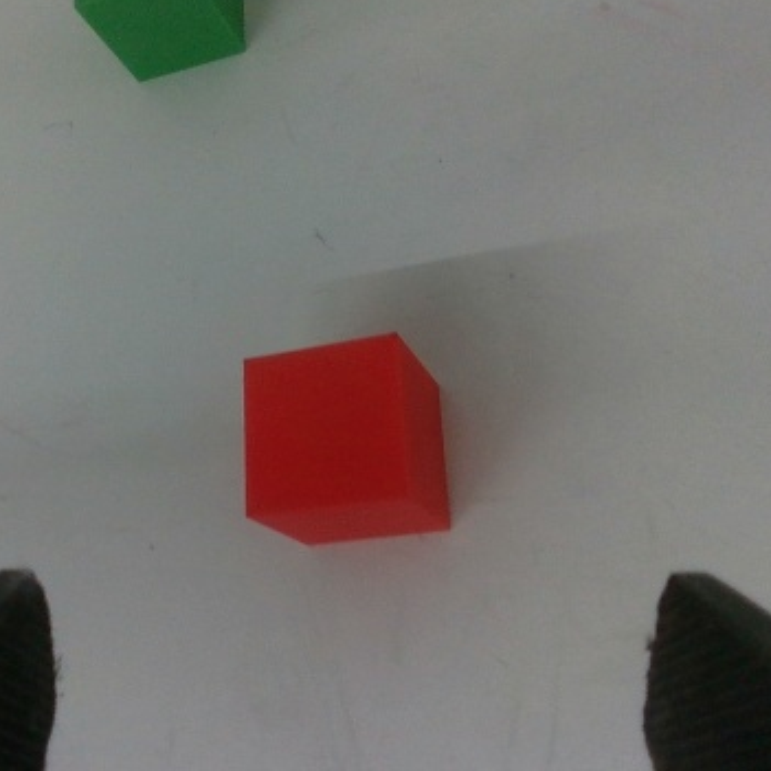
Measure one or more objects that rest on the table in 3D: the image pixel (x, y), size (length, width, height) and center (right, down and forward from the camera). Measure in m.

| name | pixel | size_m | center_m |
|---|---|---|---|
| red cube | [345, 440] | [0.048, 0.048, 0.062] | [-0.008, 0.022, 0.300] |

